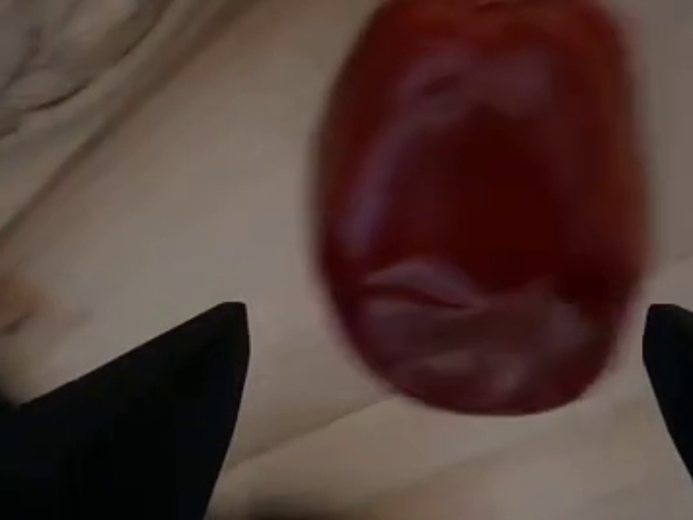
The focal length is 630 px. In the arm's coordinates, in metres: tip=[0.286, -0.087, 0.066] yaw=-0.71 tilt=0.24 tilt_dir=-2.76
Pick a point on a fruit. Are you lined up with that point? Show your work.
Fruit: at (481, 189)
Spot straight below the gripper: (457, 308)
Gap right in the image ~ 0.004 m
Gap up in the image ~ 0.020 m
Image right, in the arm's axes = (cos(yaw), sin(yaw)) = (cos(-0.71), sin(-0.71)) = (0.758, -0.652)
Image up, in the arm's axes = (-sin(yaw), cos(yaw)) = (0.652, 0.758)
Move = gap right * image right + gap up * image up = 0.004 * (0.758, -0.652) + 0.020 * (0.652, 0.758) = (0.016, 0.013) m
Target = tip + move = (0.286, -0.087) + (0.016, 0.013) = (0.302, -0.074) m
Distance to move = sqrt(0.016**2 + 0.013**2) = 0.021 m
Lined up (within 0.02 m)? 0.021 >= 0.02, so no
